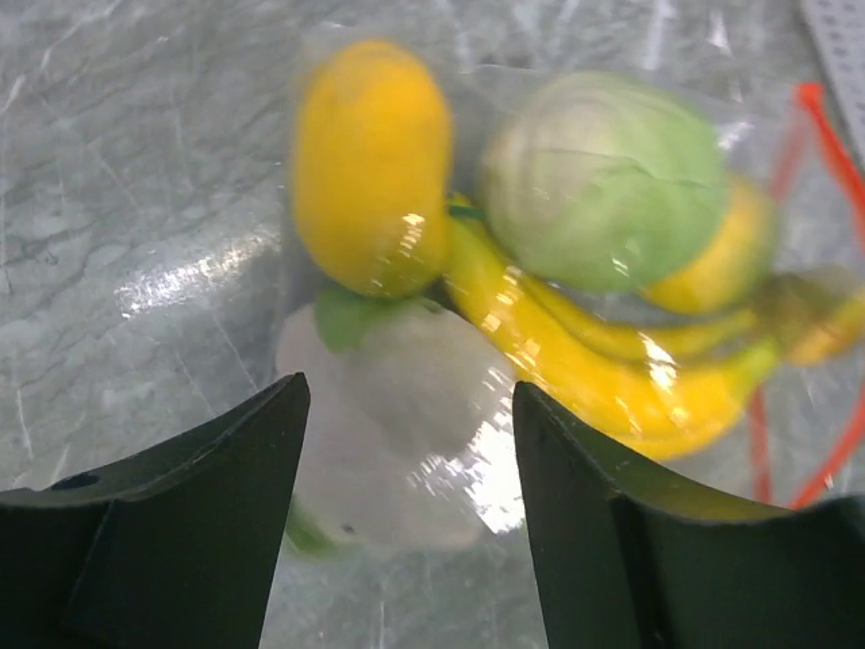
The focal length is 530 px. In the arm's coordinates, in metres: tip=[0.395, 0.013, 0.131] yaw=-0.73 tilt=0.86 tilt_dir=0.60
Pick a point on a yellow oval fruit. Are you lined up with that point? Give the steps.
Yellow oval fruit: pixel (373, 141)
Spot straight below the gripper: (385, 372)
Offset right in the picture ≈ -0.005 m
Offset up in the picture ≈ 0.080 m
Picture right, in the arm's axes = (cos(yaw), sin(yaw)) = (cos(-0.73), sin(-0.73)) = (0.745, -0.667)
Picture up, in the arm's axes = (-sin(yaw), cos(yaw)) = (0.667, 0.745)
Move = offset right × picture right + offset up × picture up = -0.005 × (0.745, -0.667) + 0.080 × (0.667, 0.745) = (0.050, 0.063) m
New position = tip + move = (0.395, 0.013) + (0.050, 0.063) = (0.445, 0.076) m
Distance to move = √(0.050² + 0.063²) = 0.080 m
Lined up (within 0.02 m)? 0.080 ≥ 0.02, so no
